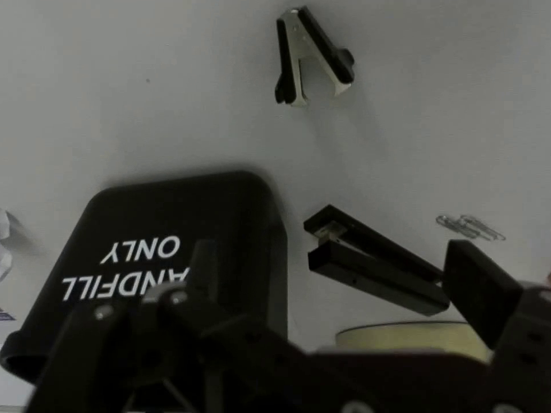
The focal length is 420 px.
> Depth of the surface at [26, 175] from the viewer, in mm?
374 mm
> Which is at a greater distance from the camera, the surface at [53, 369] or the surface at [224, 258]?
the surface at [224, 258]
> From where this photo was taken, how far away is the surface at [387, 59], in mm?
273 mm
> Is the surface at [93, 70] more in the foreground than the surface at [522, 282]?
yes
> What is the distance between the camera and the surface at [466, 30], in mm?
258 mm
